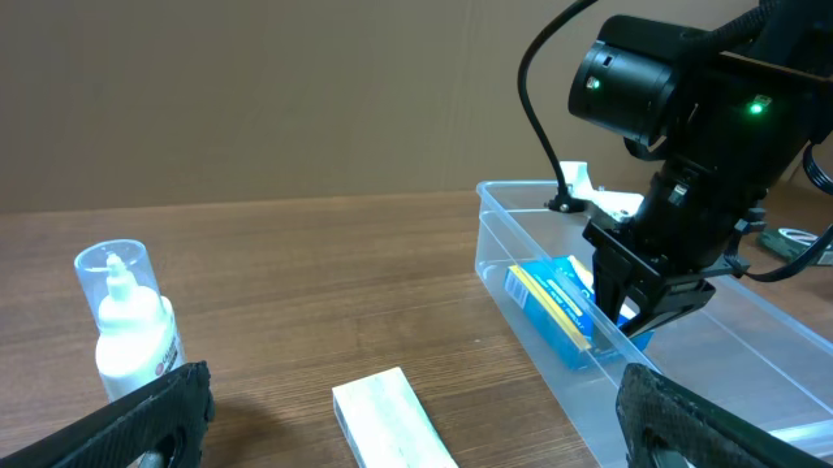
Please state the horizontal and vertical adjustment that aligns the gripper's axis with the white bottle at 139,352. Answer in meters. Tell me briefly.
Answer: Move the gripper 0.137 meters left and 0.072 meters down.
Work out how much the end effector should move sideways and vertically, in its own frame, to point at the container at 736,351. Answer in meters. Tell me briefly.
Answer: Move the gripper 0.234 meters right and 0.139 meters down.
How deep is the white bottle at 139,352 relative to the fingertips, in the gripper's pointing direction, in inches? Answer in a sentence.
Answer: Moving straight along its axis, the tool tip reaches the level of the white bottle at 139,352 after 3.5 inches.
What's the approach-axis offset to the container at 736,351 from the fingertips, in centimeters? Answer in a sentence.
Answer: Along where the gripper points, the separation between its tips and the container at 736,351 is 16.8 centimeters.
